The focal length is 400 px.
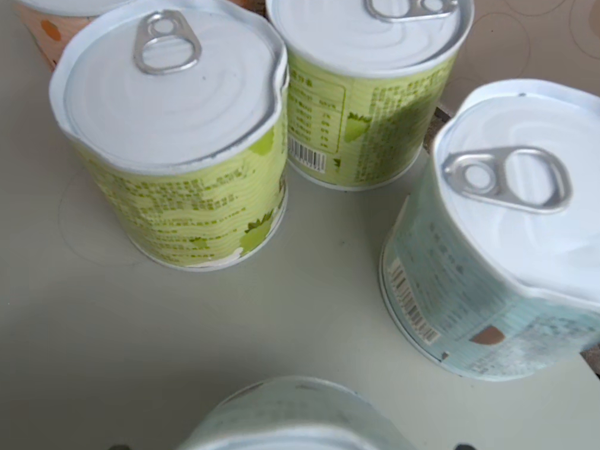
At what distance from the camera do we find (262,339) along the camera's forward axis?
0.150 metres

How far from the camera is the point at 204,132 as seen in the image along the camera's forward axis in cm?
12.0

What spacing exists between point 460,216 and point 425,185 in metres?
0.015

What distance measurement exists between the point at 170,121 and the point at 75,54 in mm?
43

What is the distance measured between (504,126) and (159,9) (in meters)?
0.123

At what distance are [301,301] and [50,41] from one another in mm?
136

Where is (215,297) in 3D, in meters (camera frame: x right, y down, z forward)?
(-0.034, 0.027, 0.157)

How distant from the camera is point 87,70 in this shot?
12.9 cm

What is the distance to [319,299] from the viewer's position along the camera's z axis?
6.25 inches

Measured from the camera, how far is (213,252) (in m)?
0.153

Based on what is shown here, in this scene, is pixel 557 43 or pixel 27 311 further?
pixel 557 43

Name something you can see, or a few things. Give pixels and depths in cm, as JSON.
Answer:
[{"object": "green tin", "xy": [170, 91], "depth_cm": 12.7}]

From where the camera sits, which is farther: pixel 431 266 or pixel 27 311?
pixel 27 311

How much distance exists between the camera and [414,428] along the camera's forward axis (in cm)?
13.7

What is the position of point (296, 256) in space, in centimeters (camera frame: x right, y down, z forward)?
(-0.2, 1.3, 16.7)

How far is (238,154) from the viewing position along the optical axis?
4.61 inches

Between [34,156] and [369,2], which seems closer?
[369,2]

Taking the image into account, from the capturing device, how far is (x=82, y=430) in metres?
0.132
